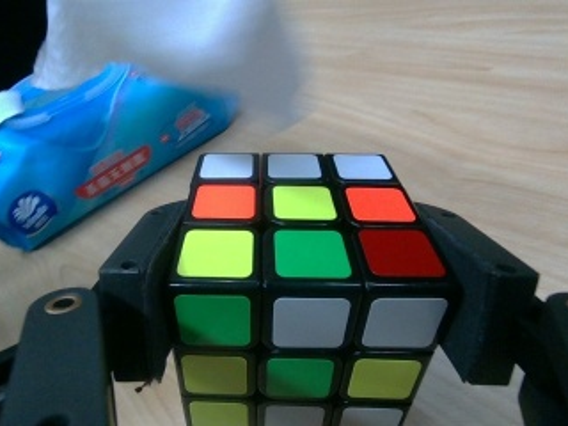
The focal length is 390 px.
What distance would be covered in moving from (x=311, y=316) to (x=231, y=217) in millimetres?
29

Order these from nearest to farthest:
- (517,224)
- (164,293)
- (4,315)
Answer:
(164,293) < (517,224) < (4,315)

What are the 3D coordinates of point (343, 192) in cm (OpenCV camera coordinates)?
(1.5, -0.5, 10.0)

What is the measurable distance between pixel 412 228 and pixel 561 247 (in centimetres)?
12.7

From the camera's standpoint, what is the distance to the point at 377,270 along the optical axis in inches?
3.10

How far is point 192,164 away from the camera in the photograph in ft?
0.960

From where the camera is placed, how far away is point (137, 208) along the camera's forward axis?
0.275 metres

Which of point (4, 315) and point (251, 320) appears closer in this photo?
point (251, 320)

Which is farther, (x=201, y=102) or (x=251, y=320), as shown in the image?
(x=201, y=102)

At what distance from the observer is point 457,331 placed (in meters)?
0.081

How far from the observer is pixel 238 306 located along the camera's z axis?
0.076 meters

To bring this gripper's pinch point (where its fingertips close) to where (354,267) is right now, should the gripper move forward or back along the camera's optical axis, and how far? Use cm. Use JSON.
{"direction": "back", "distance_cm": 3.4}

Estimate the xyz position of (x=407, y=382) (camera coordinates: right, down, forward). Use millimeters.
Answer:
(28, 39, 90)

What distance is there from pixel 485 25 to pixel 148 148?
0.910 ft

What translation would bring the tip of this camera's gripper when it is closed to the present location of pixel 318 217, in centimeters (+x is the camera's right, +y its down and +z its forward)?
(0.7, -0.8, -2.2)

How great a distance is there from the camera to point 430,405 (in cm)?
14.8

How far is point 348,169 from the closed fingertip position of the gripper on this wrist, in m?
0.027

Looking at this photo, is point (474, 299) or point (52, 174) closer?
point (474, 299)

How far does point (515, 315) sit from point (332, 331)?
34 mm

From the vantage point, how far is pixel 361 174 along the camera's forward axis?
109mm

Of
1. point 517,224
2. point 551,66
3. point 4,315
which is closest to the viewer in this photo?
point 517,224

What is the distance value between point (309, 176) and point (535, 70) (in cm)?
23.5

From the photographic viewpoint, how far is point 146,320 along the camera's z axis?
0.067 m

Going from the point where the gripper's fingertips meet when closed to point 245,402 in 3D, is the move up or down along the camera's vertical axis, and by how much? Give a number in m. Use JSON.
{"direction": "down", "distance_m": 0.036}

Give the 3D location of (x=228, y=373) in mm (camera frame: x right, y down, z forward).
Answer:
(-13, 36, 85)

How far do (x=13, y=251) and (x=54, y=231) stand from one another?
4.4 cm

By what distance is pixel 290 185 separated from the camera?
0.101 meters
